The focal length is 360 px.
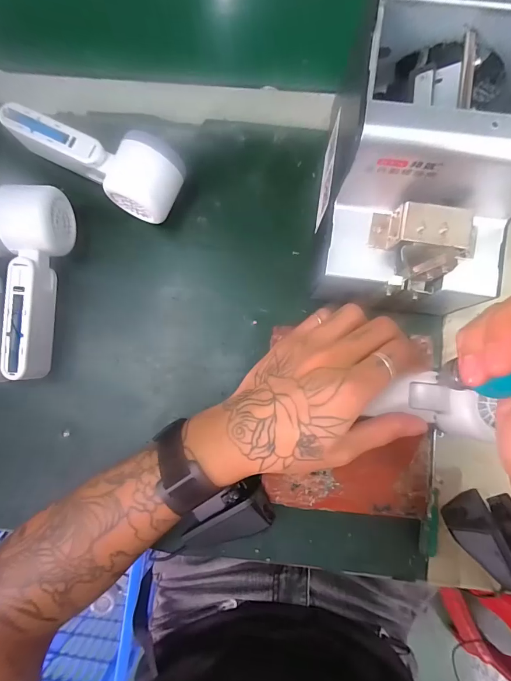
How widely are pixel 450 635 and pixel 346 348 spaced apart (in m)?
1.128

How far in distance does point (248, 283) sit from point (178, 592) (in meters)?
0.381

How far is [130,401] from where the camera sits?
329 mm

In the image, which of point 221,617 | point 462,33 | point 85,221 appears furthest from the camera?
point 221,617

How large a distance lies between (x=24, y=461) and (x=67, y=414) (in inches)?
2.31

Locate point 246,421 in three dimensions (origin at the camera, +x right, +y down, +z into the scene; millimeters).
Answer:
(-6, 56, 243)

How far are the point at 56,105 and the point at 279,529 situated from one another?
0.453 metres

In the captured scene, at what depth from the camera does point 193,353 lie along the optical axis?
33.7cm

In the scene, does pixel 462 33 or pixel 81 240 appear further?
pixel 81 240

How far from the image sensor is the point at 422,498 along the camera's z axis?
0.279 metres

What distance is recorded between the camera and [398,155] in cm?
21.6

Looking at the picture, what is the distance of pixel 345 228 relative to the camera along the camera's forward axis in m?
0.266

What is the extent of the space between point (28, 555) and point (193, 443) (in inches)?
5.58

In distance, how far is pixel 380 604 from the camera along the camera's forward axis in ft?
1.361

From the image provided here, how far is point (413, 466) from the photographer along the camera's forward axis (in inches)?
11.06

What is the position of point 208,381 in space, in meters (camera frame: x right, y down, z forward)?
(-0.044, 0.038, 0.331)

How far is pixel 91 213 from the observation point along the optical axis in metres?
0.339

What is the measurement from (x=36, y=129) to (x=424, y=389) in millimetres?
383

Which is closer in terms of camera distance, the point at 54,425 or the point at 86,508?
the point at 86,508

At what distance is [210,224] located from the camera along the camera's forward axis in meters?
0.350

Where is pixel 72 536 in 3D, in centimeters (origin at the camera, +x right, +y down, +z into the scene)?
(-12.9, 13.9, 24.1)

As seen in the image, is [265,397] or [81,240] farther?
[81,240]

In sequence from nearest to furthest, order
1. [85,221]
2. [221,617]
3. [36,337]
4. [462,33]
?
[462,33] < [36,337] < [85,221] < [221,617]
